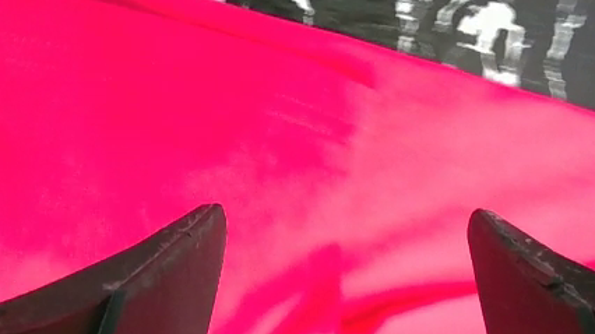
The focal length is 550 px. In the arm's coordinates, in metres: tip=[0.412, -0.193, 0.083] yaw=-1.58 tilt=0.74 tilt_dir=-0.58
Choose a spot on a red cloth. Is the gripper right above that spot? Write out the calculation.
Red cloth: pixel (90, 102)
Where the gripper would land: (266, 159)
Offset right in the image ≈ -0.059 m
Offset up in the image ≈ 0.025 m
Image right, in the arm's axes = (cos(yaw), sin(yaw)) = (cos(-1.58), sin(-1.58)) = (-0.009, -1.000)
Image up, in the arm's axes = (-sin(yaw), cos(yaw)) = (1.000, -0.009)
Move = offset right · image right + offset up · image up = -0.059 · (-0.009, -1.000) + 0.025 · (1.000, -0.009) = (0.026, 0.059) m
Target = tip + move = (0.412, -0.193) + (0.026, 0.059) = (0.438, -0.134) m
Distance to move = √(0.026² + 0.059²) = 0.064 m
Lined up (within 0.02 m)? 0.064 ≥ 0.02, so no
